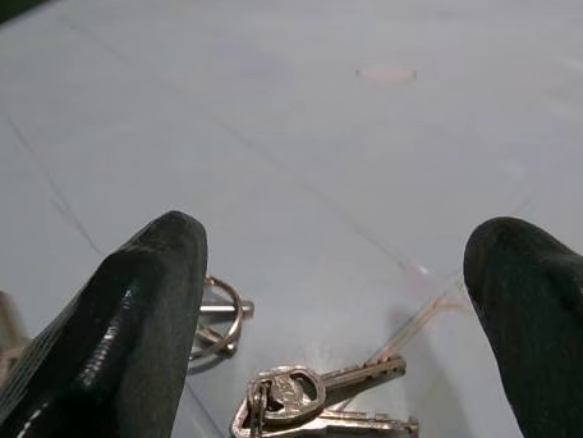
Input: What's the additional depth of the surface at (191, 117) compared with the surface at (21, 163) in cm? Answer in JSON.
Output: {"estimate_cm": 5.6}
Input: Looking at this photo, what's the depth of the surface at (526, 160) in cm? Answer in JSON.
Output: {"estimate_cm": 31.2}
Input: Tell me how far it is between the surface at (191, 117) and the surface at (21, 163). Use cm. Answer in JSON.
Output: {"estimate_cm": 10.8}
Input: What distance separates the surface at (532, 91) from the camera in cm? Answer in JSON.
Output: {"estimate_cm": 40.8}
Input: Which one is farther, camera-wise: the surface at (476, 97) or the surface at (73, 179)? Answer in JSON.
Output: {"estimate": "surface at (476, 97)"}
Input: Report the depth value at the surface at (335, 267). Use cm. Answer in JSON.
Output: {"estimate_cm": 22.9}
